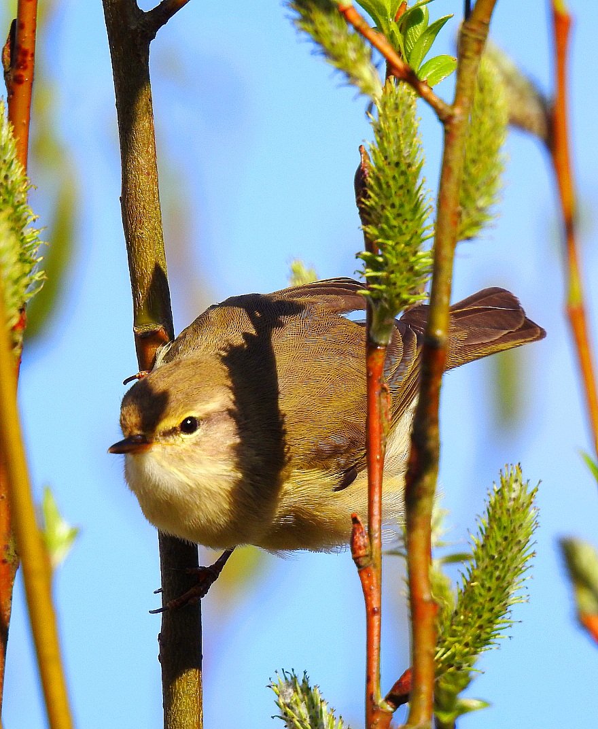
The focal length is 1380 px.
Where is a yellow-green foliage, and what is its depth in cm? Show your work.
Position in the image: (396, 211)
Opposite edges: (383, 342), (398, 83)
Span in the image = sqrt((398 - 383)^2 + (342 - 83)^2) = 259 px
True span: about 5.6 cm
Distance from the camera = focal length * true span / span in the image = 1380 * 5.6 / 259 = 29.8 cm
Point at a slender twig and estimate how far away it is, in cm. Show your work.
Position in the image: (374, 502)
Opposite edges: (368, 307), (372, 724)
Span in the image = sqrt((372 - 368)^2 + (724 - 307)^2) = 417 px
True span: about 9.2 cm
Distance from the camera = focal length * true span / span in the image = 1380 * 9.2 / 417 = 30.4 cm
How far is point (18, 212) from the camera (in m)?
0.291
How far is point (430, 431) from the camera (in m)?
0.270
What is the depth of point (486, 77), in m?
0.267
